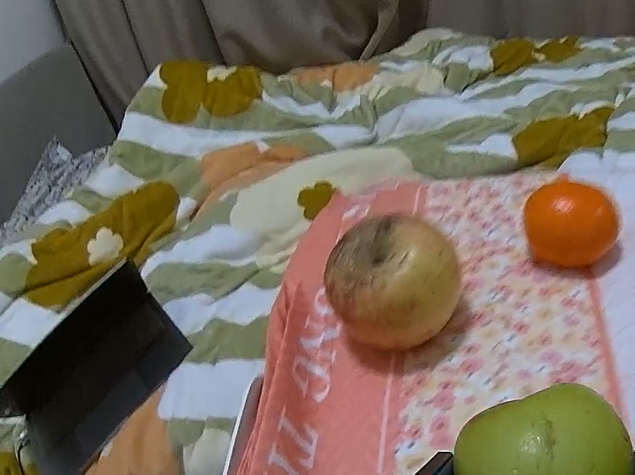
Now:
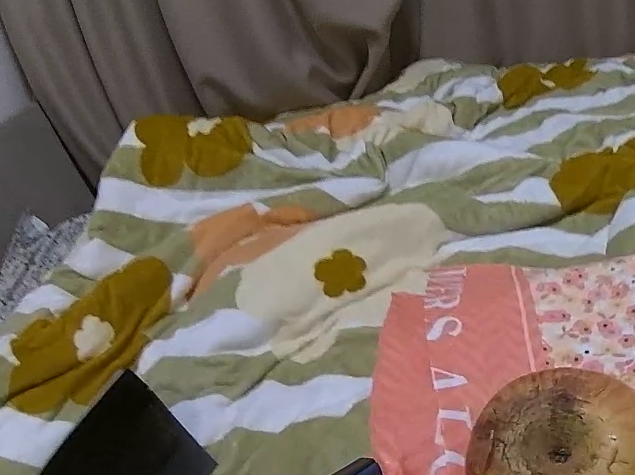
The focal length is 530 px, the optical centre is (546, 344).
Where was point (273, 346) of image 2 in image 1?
[257, 258]
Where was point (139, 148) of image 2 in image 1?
[162, 88]
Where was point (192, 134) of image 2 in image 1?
[210, 79]
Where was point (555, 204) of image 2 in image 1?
[513, 157]
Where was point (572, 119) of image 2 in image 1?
[549, 87]
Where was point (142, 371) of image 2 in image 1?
[143, 276]
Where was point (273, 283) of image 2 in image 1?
[262, 205]
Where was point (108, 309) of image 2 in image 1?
[120, 224]
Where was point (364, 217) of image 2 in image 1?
[346, 156]
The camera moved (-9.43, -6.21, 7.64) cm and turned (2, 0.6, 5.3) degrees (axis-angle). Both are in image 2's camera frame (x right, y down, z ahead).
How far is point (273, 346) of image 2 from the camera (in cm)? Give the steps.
In image 1: (257, 258)
Lens distortion: too large to triangulate
Estimated depth ≈ 57.1 cm
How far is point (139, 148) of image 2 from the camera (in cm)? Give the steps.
In image 1: (162, 88)
Lens distortion: too large to triangulate
Estimated depth ≈ 70.5 cm
